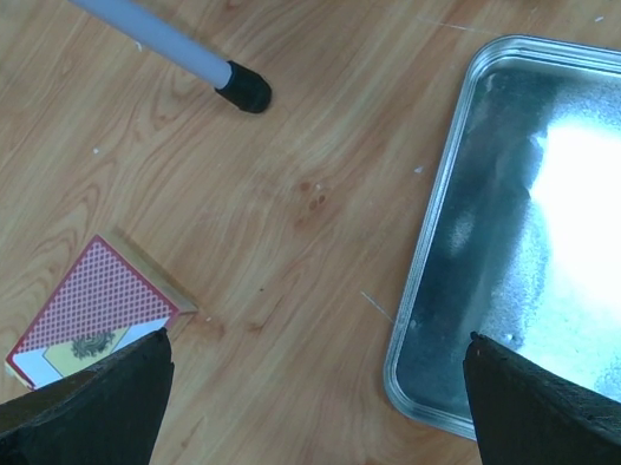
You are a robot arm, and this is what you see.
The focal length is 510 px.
Ignoring sideways offset, the silver tray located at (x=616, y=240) is ahead of the fingertips along the approach axis by 8 centimeters.
From the hand's current position, the silver tray is to the right.
